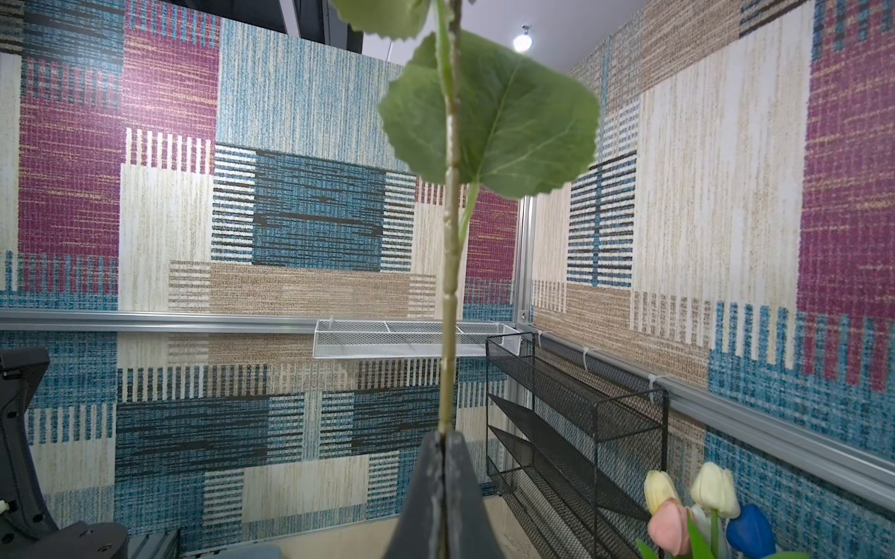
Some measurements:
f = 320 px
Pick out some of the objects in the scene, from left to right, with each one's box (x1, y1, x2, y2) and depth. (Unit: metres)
white mesh tray: [313, 320, 520, 359]; 0.642 m
pink tulip: [648, 499, 690, 556]; 0.297 m
white tulip: [690, 462, 740, 518]; 0.308 m
blue tulip: [726, 504, 776, 559]; 0.290 m

